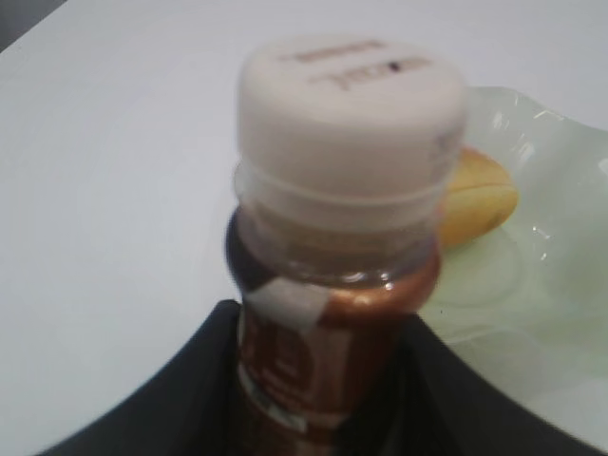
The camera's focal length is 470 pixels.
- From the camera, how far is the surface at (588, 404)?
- 217 mm
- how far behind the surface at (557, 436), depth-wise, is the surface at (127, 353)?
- 147 mm
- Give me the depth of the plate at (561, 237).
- 279 mm
